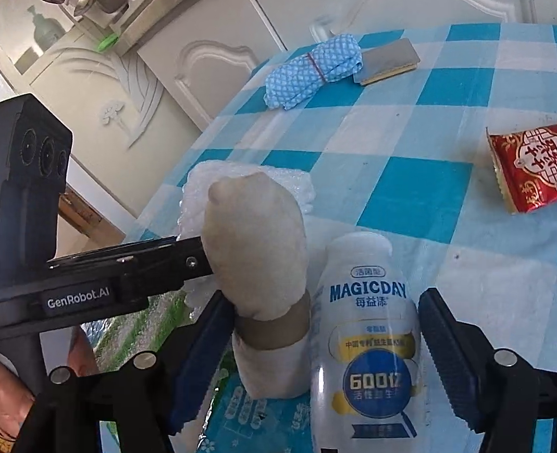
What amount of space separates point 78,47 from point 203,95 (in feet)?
1.234

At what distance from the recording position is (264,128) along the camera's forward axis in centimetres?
30.8

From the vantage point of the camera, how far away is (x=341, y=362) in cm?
9.7

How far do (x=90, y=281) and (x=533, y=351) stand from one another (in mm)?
171

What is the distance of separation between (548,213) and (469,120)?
0.089 m

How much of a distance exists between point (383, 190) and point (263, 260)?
11.2 centimetres

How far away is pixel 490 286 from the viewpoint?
0.391 ft

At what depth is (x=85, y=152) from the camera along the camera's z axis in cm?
67.5

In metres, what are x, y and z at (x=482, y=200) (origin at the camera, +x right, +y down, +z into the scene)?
(0.106, -0.013, 0.143)

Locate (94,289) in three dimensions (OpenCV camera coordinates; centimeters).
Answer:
(-6.6, 2.2, 9.9)

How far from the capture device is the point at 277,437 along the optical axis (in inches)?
4.74

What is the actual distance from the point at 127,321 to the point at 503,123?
1.071 ft

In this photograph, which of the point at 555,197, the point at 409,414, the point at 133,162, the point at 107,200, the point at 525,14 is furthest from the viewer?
the point at 133,162

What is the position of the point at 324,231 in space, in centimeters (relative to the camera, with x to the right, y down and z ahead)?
(2.8, 0.3, 19.2)

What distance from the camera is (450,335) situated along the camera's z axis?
81 mm

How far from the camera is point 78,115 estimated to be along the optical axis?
643 mm

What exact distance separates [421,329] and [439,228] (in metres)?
0.067

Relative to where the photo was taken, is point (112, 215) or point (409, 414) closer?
point (409, 414)

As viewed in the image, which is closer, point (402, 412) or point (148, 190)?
point (402, 412)

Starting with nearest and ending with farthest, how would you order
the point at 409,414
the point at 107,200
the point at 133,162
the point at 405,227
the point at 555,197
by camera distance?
the point at 409,414 → the point at 555,197 → the point at 405,227 → the point at 107,200 → the point at 133,162

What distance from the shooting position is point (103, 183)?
72.5cm

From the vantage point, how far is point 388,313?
10.1cm

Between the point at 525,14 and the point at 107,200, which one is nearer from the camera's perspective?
the point at 525,14
